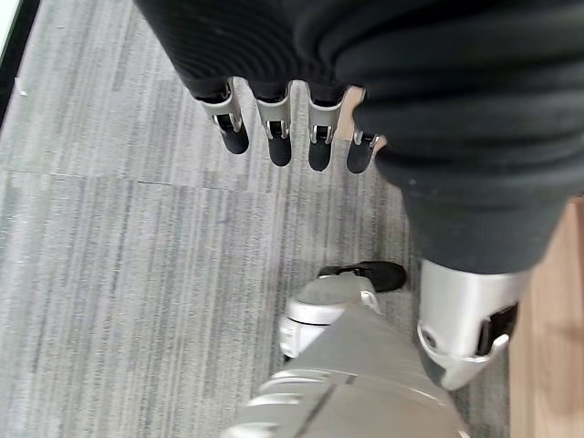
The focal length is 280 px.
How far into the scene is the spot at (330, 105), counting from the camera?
14.2 cm
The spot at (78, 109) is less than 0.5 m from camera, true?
No
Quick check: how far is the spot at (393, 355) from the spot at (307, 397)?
7.0 cm
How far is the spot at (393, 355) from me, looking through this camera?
18.6 cm
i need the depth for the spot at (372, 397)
14.0 cm
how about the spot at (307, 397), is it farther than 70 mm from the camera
Yes
